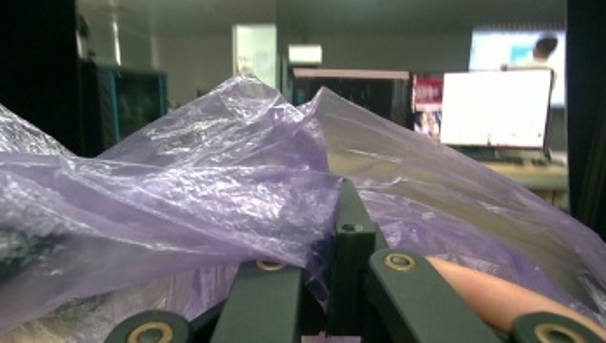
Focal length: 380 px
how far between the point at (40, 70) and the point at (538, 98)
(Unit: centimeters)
201.2 cm.
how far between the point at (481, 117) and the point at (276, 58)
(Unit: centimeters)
325.8 cm.
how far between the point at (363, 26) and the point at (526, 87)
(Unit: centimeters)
258.8 cm.
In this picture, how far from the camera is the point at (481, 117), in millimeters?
1862 mm.
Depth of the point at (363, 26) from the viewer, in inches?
159.8 in.
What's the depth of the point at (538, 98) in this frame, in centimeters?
175.9 cm.
